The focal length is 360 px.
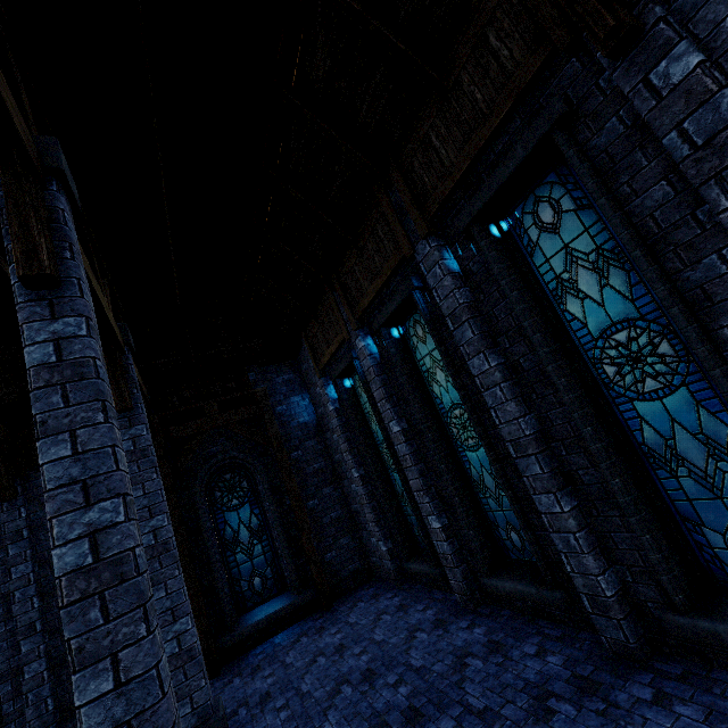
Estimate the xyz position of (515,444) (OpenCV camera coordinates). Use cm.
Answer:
(200, 106, 480)

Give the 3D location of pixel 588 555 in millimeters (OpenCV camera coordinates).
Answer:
(2625, 2240, 4254)

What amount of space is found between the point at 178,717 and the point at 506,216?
19.5 feet

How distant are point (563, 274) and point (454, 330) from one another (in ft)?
5.13

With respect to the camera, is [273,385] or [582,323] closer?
[582,323]

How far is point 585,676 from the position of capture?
414 centimetres

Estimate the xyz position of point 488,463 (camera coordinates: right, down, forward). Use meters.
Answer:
(2.07, 1.66, 6.06)

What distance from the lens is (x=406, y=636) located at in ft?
21.6

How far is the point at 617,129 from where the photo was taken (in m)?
3.30

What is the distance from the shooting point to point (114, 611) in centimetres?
258

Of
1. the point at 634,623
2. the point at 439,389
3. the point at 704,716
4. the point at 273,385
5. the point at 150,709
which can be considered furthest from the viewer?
the point at 273,385

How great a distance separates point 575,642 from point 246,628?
736cm

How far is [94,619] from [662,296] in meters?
5.12

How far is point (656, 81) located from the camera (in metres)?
2.79

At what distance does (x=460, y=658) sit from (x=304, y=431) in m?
7.25

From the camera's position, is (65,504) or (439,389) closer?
(65,504)

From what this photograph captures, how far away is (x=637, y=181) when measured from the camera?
3262 mm

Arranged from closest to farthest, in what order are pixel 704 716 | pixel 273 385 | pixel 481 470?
pixel 704 716 < pixel 481 470 < pixel 273 385

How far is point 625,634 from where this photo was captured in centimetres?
407

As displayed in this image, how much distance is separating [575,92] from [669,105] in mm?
1051

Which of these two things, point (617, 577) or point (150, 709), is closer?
point (150, 709)

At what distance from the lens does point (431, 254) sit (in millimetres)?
5363

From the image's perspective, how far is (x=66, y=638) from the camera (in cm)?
248
